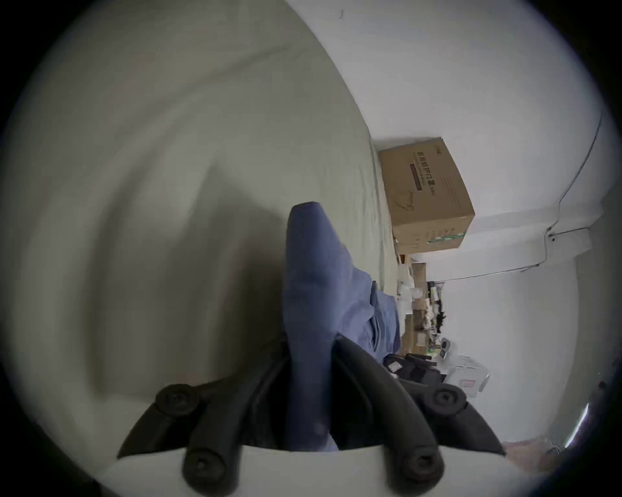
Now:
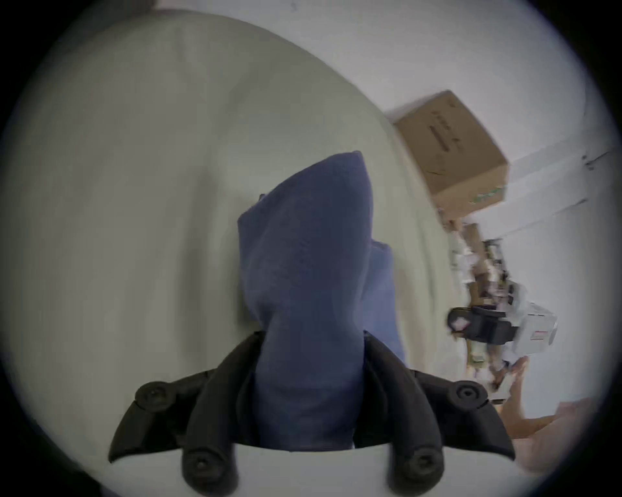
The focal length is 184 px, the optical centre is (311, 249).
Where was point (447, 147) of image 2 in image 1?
[420, 186]
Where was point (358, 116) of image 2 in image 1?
[352, 129]
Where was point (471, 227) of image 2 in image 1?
[419, 266]
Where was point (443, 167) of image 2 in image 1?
[411, 203]
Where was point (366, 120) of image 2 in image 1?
[357, 136]
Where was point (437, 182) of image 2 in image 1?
[400, 215]
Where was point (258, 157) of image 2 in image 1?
[257, 109]
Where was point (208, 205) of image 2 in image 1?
[191, 123]
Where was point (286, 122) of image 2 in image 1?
[292, 97]
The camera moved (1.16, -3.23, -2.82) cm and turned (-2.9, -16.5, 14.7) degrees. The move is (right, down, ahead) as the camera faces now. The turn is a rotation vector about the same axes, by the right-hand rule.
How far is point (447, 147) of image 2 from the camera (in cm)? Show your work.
Same point in image 1: (420, 186)
Lens distortion: too large to triangulate
Depth ≈ 71.2 cm
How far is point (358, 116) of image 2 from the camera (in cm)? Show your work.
Same point in image 1: (352, 129)
Lens distortion: too large to triangulate
Depth ≈ 46.3 cm
